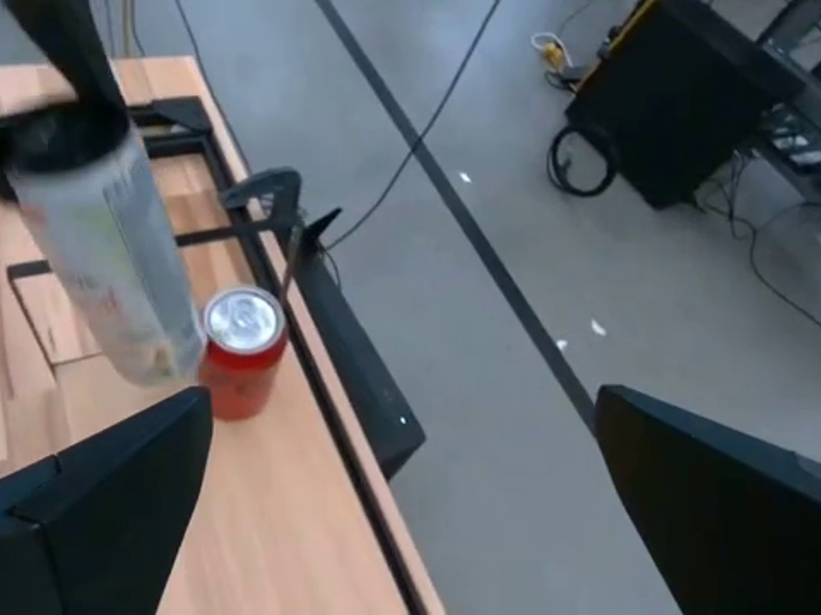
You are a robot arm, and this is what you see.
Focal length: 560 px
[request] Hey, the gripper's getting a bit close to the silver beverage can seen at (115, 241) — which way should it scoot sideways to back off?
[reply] right
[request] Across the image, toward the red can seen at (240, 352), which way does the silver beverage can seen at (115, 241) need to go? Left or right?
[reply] right
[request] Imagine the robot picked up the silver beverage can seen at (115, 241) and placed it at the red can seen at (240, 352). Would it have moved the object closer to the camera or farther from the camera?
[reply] farther
